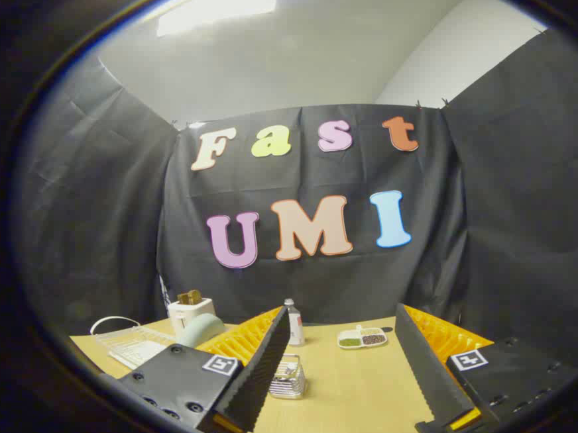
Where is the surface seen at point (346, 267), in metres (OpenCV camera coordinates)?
(0.253, 0.269, 0.936)

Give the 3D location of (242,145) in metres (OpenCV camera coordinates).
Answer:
(-0.317, -0.507, 1.293)

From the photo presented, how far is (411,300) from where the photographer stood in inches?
30.79

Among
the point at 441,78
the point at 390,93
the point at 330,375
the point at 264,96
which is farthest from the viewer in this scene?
the point at 264,96

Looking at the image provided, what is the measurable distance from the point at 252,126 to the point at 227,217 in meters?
0.708

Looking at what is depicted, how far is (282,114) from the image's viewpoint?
1324mm

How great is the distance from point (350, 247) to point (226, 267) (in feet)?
2.120

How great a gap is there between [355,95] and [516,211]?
2829mm

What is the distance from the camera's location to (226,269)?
3.539 feet

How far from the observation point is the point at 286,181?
1.139 metres

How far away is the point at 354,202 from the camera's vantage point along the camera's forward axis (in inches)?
40.09

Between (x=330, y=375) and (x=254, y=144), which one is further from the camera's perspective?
(x=254, y=144)

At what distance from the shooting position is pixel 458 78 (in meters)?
0.840

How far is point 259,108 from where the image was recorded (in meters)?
2.691

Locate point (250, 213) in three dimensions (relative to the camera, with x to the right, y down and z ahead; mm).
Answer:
(-205, -19, 1128)

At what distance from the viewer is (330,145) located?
1148 millimetres

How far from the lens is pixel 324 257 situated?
979mm

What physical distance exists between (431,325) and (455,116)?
139.8 cm

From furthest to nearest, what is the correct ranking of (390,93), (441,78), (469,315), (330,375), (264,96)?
(264,96), (390,93), (441,78), (469,315), (330,375)

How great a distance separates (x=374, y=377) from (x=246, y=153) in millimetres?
1330

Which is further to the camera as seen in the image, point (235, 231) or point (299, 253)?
point (235, 231)

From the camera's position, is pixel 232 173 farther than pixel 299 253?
Yes

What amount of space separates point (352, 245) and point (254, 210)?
21.31 inches
